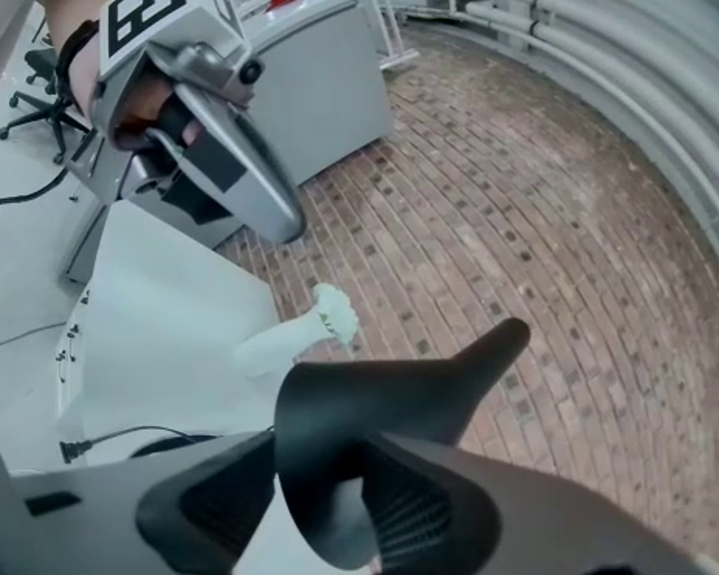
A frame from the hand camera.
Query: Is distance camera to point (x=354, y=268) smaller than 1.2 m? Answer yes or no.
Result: yes
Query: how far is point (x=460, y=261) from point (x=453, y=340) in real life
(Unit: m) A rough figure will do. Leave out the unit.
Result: 0.24
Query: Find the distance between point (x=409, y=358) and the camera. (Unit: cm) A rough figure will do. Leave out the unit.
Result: 66
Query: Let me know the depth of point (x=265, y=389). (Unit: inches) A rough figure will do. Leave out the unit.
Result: 21
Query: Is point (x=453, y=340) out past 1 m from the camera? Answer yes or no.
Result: no
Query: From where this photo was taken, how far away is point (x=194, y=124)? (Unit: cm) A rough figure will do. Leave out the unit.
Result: 9
